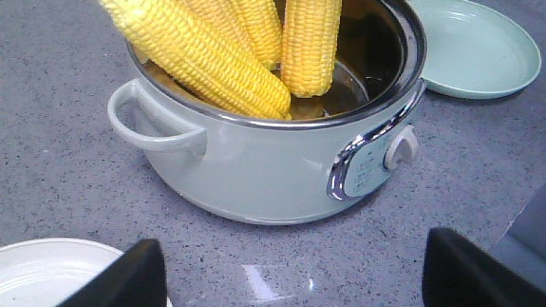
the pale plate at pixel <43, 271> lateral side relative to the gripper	Left
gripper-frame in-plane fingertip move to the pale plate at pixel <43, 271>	18 centimetres to the left; 14 centimetres down
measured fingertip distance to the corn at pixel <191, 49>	24 centimetres
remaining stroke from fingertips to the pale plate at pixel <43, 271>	19 centimetres
